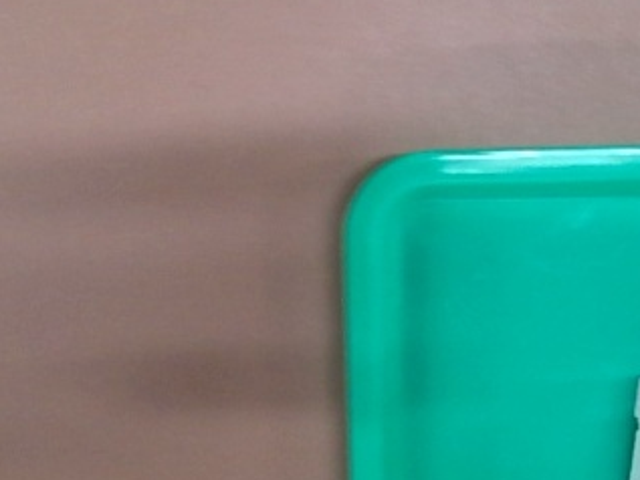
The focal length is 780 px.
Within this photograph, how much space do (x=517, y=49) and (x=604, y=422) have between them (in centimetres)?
18.4

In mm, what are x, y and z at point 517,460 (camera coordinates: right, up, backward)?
(101, -112, -386)

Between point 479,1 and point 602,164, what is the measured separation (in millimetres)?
89

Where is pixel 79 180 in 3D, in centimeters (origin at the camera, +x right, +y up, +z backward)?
(-11.4, 2.8, -37.6)

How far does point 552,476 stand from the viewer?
38.6 cm

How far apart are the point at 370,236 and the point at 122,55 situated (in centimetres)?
14.0

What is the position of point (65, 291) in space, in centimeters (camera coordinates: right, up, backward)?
(-12.5, -2.6, -38.5)

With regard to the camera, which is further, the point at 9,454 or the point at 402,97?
the point at 9,454

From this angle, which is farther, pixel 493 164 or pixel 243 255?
pixel 243 255

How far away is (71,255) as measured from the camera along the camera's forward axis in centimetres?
38.2

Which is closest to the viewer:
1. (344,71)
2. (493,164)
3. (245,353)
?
(493,164)

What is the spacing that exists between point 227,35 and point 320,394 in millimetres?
175

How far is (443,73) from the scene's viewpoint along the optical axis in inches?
14.13

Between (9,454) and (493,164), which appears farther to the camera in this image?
(9,454)

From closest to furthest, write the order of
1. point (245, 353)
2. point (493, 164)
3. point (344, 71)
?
point (493, 164)
point (344, 71)
point (245, 353)

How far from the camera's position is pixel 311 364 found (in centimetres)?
38.4

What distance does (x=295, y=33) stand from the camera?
360 mm

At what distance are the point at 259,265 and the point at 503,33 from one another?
0.152 metres

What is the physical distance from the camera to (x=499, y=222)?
36.6 cm

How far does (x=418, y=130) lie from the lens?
1.193 feet

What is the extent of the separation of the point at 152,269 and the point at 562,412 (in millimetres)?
214

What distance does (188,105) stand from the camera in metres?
0.368

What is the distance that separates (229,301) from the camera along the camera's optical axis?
15.03 inches
